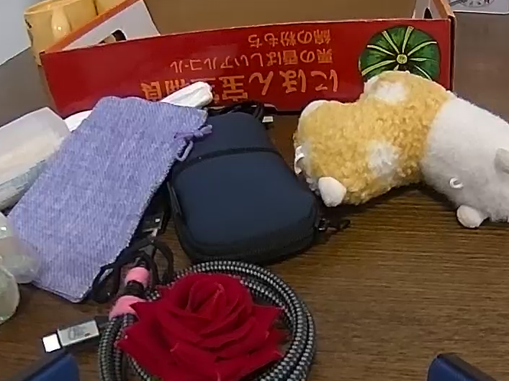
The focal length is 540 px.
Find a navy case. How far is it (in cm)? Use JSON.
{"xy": [240, 193], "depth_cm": 27.4}
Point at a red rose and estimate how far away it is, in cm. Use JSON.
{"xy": [203, 333], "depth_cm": 19.3}
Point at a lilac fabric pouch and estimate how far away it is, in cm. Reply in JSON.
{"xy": [104, 185], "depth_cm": 31.4}
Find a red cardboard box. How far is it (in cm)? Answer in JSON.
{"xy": [246, 65], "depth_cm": 38.2}
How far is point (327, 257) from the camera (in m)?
0.267
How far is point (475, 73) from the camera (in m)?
0.448
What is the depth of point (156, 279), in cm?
24.4
